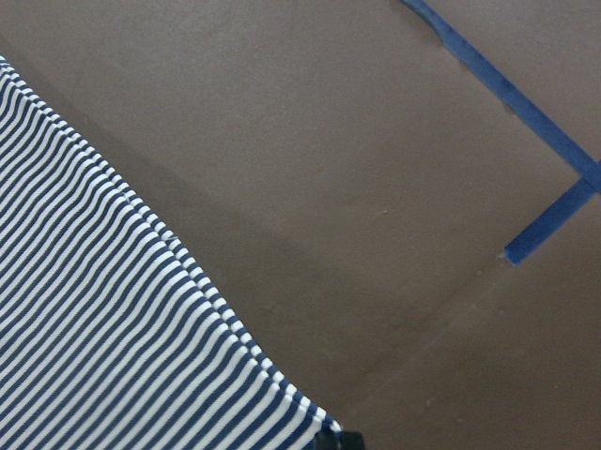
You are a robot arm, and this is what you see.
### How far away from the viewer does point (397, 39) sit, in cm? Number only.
23.3

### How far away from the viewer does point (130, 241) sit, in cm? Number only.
20.0

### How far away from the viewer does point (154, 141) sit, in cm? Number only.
23.8

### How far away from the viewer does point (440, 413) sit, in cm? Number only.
20.2

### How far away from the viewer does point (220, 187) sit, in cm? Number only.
23.0

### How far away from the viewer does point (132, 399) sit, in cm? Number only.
18.7

